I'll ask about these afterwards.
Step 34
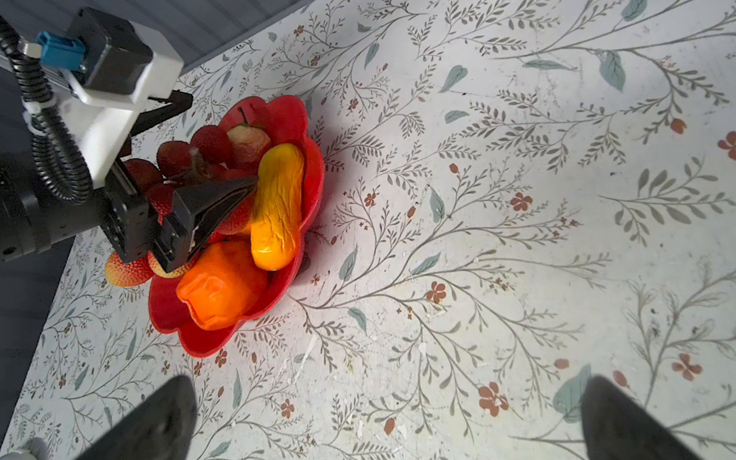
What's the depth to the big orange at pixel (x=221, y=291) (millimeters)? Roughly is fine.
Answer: 353 millimetres.
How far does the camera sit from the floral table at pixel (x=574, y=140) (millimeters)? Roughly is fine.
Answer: 268 millimetres.
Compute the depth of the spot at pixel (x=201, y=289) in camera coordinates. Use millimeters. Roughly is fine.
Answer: 354 millimetres.
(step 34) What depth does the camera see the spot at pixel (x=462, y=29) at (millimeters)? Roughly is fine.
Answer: 353 millimetres.
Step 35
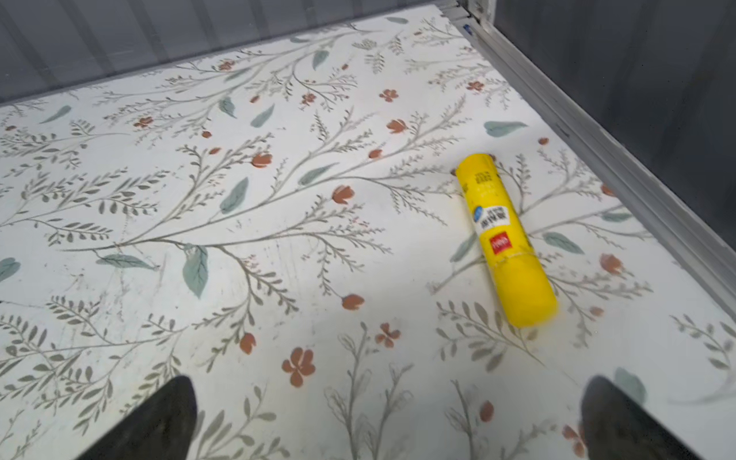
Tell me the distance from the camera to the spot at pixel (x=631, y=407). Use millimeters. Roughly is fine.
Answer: 81 millimetres.
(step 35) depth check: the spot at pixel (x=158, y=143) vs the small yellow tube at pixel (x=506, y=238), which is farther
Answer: The spot at pixel (x=158, y=143).
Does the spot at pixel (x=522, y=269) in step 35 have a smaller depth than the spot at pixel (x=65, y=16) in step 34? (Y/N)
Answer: Y.
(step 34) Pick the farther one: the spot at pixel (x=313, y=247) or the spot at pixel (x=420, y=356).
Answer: The spot at pixel (x=313, y=247).
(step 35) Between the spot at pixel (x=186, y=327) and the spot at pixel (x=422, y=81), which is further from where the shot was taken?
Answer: The spot at pixel (x=422, y=81).
